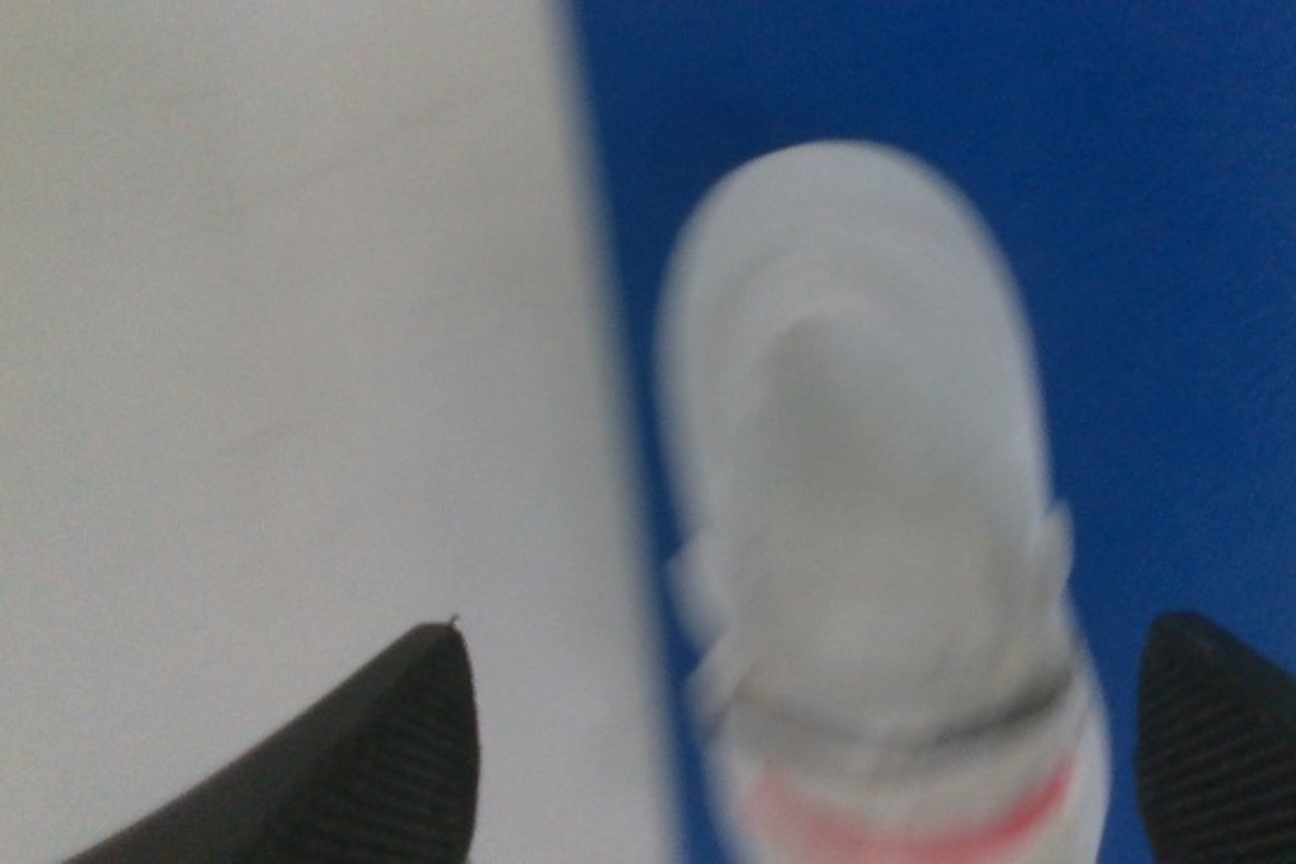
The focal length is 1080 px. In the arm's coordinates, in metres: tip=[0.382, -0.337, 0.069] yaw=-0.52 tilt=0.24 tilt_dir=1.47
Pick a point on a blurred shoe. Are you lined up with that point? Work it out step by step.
Blurred shoe: pixel (867, 481)
Going straight down, the gripper lands at: (831, 587)
Error right in the image ~ 0.006 m
Error up in the image ~ 0.016 m
Image right, in the arm's axes = (cos(yaw), sin(yaw)) = (cos(-0.52), sin(-0.52)) = (0.868, -0.497)
Image up, in the arm's axes = (-sin(yaw), cos(yaw)) = (0.497, 0.868)
Move = error right * image right + error up * image up = 0.006 * (0.868, -0.497) + 0.016 * (0.497, 0.868) = (0.013, 0.011) m
New position = tip + move = (0.382, -0.337) + (0.013, 0.011) = (0.395, -0.326) m
Length of the move = sqrt(0.013**2 + 0.011**2) = 0.017 m
Lined up (within 0.02 m)? 0.017 < 0.02, so yes
